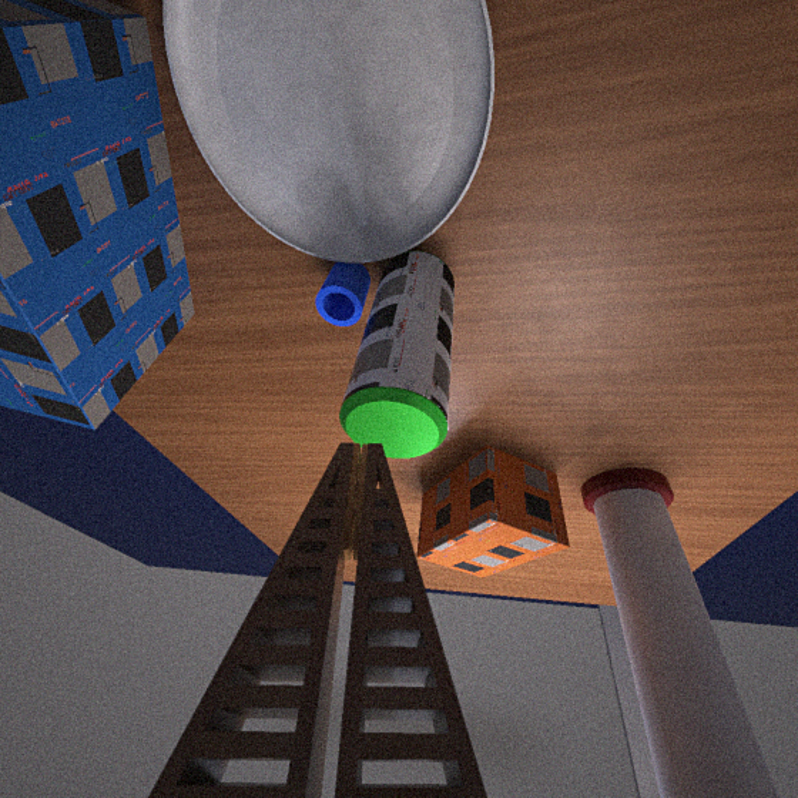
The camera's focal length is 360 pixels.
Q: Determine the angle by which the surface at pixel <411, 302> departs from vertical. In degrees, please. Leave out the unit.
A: 0
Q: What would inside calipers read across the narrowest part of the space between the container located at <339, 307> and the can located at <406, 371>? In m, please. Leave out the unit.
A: 0.007
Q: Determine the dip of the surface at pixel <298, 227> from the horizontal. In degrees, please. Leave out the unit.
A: 23
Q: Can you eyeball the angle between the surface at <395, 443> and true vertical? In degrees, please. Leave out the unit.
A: 90
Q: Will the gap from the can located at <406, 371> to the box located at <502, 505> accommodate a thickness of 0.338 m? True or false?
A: False
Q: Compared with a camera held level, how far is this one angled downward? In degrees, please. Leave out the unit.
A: 41
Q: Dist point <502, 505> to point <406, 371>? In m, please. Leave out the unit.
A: 0.245
